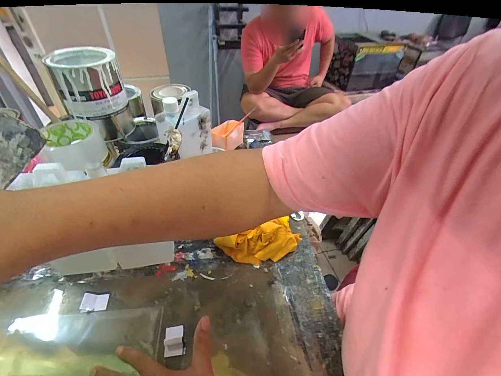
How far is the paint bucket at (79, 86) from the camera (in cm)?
45.0
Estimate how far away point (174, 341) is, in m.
0.38
